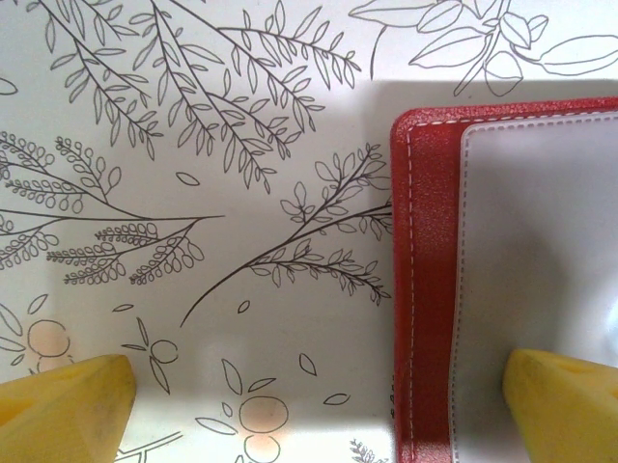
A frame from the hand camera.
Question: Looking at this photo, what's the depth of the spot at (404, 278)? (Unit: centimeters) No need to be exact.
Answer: approx. 9 centimeters

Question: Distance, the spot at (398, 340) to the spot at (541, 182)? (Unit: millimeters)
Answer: approx. 49 millimeters

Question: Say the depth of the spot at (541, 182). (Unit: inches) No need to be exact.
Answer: approx. 3 inches

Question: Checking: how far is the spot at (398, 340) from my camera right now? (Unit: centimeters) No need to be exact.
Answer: approx. 9 centimeters

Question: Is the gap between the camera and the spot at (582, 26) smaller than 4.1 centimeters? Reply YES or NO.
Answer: NO

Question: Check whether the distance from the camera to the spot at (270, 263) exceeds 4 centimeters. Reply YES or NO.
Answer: YES

